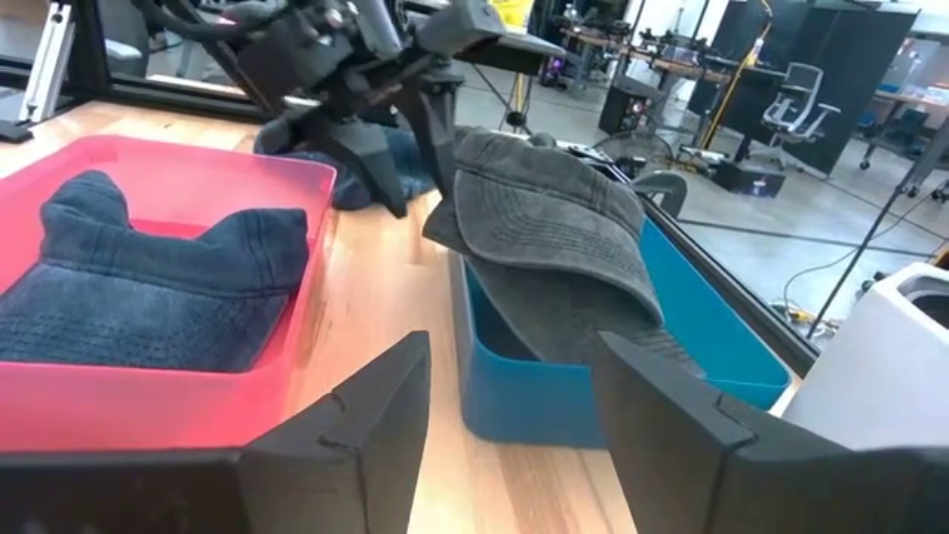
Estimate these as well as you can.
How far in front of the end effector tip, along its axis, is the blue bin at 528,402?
120 millimetres
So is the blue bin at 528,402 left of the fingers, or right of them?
right
